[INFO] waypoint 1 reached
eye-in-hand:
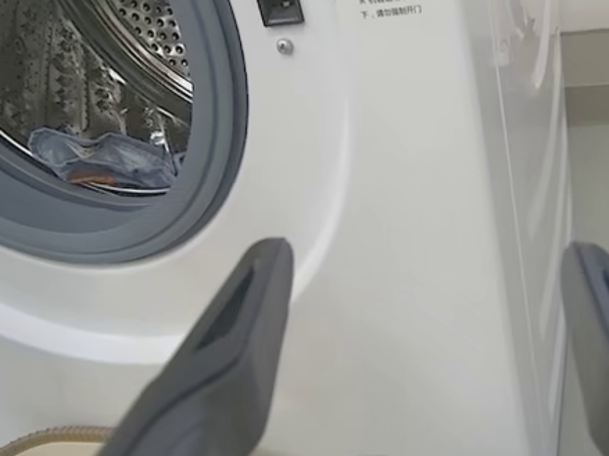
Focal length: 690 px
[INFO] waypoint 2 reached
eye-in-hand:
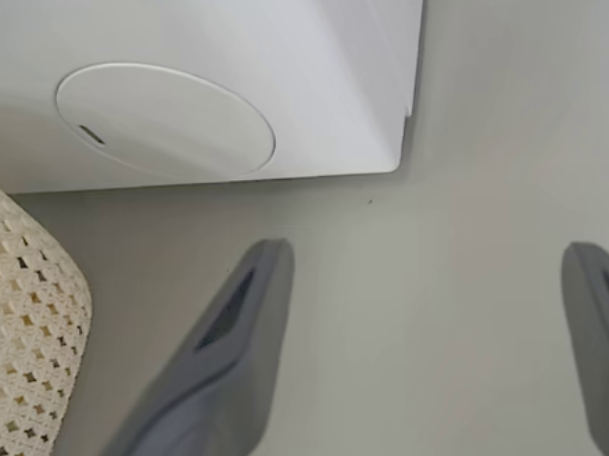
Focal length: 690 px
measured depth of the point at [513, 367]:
0.307 meters
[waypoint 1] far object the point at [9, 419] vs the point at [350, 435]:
the point at [9, 419]
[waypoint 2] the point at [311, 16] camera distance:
0.255 meters
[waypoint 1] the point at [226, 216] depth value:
0.434 meters
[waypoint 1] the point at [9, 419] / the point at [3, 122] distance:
0.259 meters
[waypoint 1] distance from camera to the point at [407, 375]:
0.432 meters
